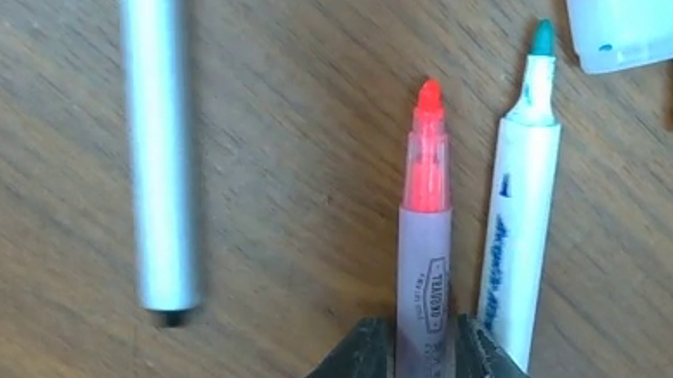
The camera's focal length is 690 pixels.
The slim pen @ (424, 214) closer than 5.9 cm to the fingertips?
yes
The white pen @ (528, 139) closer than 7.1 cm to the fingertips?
yes
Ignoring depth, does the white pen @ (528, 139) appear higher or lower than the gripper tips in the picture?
higher
